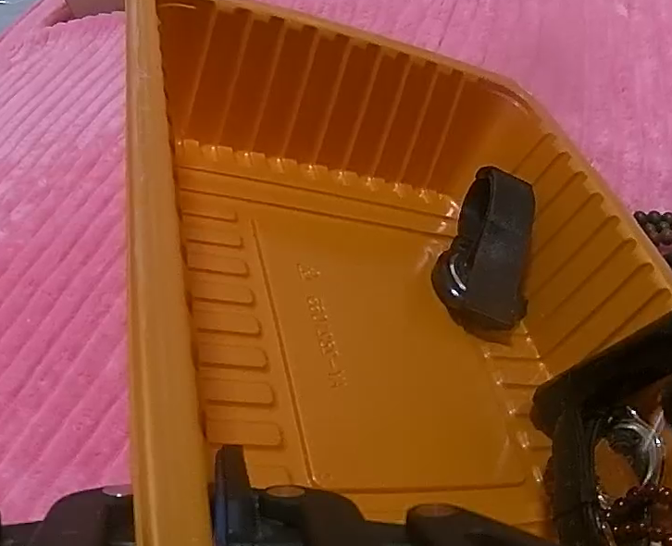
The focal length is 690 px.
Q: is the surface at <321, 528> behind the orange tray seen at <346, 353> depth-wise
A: No.
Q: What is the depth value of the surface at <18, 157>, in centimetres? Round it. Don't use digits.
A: Forty-five centimetres.
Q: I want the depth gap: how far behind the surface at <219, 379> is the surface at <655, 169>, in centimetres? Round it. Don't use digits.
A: Fourteen centimetres.
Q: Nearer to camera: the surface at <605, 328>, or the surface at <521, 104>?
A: The surface at <605, 328>.
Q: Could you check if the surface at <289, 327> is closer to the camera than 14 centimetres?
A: No.
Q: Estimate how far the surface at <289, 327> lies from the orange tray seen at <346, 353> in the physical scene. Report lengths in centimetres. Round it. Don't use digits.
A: Two centimetres.
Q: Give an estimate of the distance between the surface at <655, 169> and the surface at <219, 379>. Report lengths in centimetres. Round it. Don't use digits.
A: Twenty-six centimetres.
